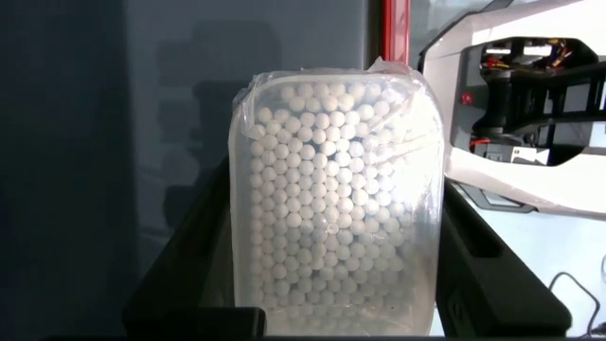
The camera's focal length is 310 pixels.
[INFO] viewer distance to the spot at pixel x=140, y=189: 183 mm
[INFO] the spot at pixel x=183, y=37 camera distance: 167 mm
[INFO] the spot at pixel x=148, y=257 z-depth: 191 mm
[INFO] camera depth of the spot at pixel x=89, y=160: 184 mm
[INFO] range the spot at pixel x=105, y=242 to the spot at pixel x=31, y=208: 52 mm
